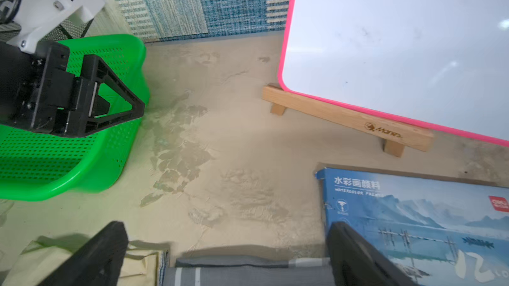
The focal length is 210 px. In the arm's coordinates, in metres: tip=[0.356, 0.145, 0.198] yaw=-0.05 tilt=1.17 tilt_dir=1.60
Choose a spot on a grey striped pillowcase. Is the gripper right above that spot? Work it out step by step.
Grey striped pillowcase: at (248, 284)
Going straight down, the gripper lands at: (256, 277)
Gap right in the picture: about -0.009 m
Gap up in the picture: about -0.005 m
Picture right, in the arm's axes = (cos(yaw), sin(yaw)) = (cos(-0.05), sin(-0.05)) = (0.999, -0.050)
Picture up, in the arm's axes = (-sin(yaw), cos(yaw)) = (0.050, 0.999)
Move = gap right * picture right + gap up * picture up = -0.009 * (0.999, -0.050) + (-0.005) * (0.050, 0.999) = (-0.009, -0.005) m
New position = tip + move = (0.356, 0.145) + (-0.009, -0.005) = (0.347, 0.140) m
Length of the move = sqrt((-0.009)^2 + (-0.005)^2) = 0.010 m
Lined up (within 0.02 m)? 0.010 < 0.02, so yes
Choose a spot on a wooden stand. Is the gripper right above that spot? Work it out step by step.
Wooden stand: at (348, 119)
Going straight down, the gripper lands at: (256, 277)
Gap right in the picture: about 0.125 m
Gap up in the picture: about 0.141 m
Picture right, in the arm's axes = (cos(yaw), sin(yaw)) = (cos(-0.05), sin(-0.05)) = (0.999, -0.050)
Picture up, in the arm's axes = (-sin(yaw), cos(yaw)) = (0.050, 0.999)
Move = gap right * picture right + gap up * picture up = 0.125 * (0.999, -0.050) + 0.141 * (0.050, 0.999) = (0.132, 0.135) m
New position = tip + move = (0.356, 0.145) + (0.132, 0.135) = (0.488, 0.280) m
Length of the move = sqrt(0.132^2 + 0.135^2) = 0.189 m
Lined up (within 0.02 m)? 0.189 >= 0.02, so no
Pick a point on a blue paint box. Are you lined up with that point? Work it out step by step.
Blue paint box: at (420, 222)
Going straight down, the gripper lands at: (256, 277)
Gap right in the picture: about 0.170 m
Gap up in the picture: about 0.042 m
Picture right, in the arm's axes = (cos(yaw), sin(yaw)) = (cos(-0.05), sin(-0.05)) = (0.999, -0.050)
Picture up, in the arm's axes = (-sin(yaw), cos(yaw)) = (0.050, 0.999)
Move = gap right * picture right + gap up * picture up = 0.170 * (0.999, -0.050) + 0.042 * (0.050, 0.999) = (0.172, 0.033) m
New position = tip + move = (0.356, 0.145) + (0.172, 0.033) = (0.528, 0.178) m
Length of the move = sqrt(0.172^2 + 0.033^2) = 0.175 m
Lined up (within 0.02 m)? 0.175 >= 0.02, so no
